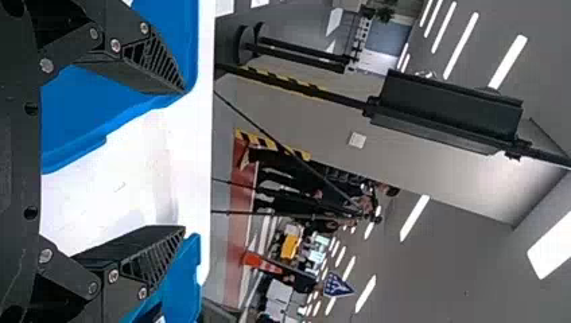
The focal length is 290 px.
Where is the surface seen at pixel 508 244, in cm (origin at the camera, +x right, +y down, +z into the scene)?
(196.8, 74.3, 255.3)

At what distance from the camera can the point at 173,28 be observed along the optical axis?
1.156 ft

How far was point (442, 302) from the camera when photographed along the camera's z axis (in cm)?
326.9

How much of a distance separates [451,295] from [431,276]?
1.945 feet

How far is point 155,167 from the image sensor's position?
0.500m

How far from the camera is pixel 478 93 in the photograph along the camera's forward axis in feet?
5.047

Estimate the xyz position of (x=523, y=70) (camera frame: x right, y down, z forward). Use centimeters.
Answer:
(265.3, -100.7, 322.6)

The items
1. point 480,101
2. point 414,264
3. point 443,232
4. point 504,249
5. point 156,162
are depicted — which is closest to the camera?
point 156,162

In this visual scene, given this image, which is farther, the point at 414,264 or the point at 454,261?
the point at 414,264

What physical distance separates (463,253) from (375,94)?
2.086 metres

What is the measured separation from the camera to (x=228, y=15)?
2.101 metres

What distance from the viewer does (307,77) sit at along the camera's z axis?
263.4 cm

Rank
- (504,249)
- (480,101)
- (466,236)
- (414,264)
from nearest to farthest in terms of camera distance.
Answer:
(480,101), (504,249), (466,236), (414,264)

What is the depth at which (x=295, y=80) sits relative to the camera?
2.534m

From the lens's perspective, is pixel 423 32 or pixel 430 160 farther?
pixel 423 32

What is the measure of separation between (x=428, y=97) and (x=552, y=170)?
1460 millimetres

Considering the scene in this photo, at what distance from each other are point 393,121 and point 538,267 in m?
1.649

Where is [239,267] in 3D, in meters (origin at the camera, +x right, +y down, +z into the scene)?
(-0.811, 1.852, 5.039)

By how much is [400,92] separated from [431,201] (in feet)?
11.643

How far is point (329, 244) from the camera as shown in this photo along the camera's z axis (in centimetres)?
894.1

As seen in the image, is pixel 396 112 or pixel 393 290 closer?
pixel 396 112

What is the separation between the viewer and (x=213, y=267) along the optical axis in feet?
11.850

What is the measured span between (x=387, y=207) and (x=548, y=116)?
4224 mm
